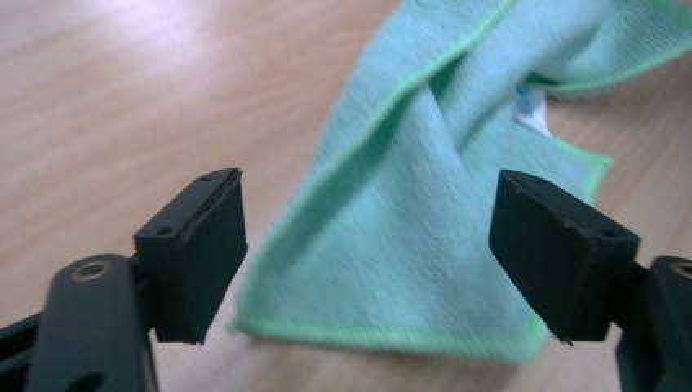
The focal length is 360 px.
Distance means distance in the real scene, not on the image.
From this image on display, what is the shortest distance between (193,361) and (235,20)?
7.53 inches

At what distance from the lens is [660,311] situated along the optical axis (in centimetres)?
6.0

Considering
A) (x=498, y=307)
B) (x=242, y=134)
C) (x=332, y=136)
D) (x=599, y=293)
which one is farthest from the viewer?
(x=242, y=134)

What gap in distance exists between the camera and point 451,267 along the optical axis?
116 millimetres

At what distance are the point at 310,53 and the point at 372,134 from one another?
9.3cm

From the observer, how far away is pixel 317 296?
126 millimetres

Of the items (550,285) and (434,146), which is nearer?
(550,285)

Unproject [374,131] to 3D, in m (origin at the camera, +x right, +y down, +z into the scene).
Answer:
(0.011, -0.026, 0.144)

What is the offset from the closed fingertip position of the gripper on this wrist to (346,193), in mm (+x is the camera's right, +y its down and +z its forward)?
(-4, 4, 32)

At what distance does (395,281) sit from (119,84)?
6.98 inches

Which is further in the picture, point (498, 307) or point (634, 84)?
point (634, 84)

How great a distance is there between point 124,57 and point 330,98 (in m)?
0.118

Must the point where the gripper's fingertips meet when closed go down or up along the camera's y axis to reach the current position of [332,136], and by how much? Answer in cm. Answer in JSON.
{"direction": "up", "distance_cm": 2.1}

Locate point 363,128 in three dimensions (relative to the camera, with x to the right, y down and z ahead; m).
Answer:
(0.007, -0.027, 0.143)

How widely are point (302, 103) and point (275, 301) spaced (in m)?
0.108

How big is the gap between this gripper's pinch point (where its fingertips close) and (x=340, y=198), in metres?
0.032

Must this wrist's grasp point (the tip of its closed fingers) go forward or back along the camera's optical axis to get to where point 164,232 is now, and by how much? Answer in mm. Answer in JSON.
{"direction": "back", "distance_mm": 38}

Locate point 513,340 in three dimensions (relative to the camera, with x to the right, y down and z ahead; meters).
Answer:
(0.058, 0.050, 0.122)

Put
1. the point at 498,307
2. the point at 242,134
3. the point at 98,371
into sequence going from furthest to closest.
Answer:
the point at 242,134 > the point at 498,307 > the point at 98,371

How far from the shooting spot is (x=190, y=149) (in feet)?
0.562

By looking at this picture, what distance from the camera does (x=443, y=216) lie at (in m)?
0.123

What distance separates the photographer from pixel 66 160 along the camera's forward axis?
0.164 meters

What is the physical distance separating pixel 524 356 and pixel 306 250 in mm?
93

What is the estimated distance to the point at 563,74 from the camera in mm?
190

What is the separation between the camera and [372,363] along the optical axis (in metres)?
0.130

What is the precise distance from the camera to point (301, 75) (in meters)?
0.199
